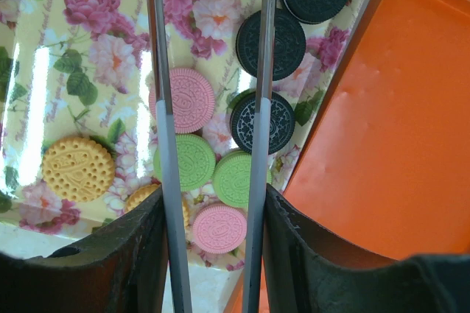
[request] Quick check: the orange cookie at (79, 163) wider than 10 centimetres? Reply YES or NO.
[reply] NO.
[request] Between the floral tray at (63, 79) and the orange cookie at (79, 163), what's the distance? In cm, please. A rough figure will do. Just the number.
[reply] 6
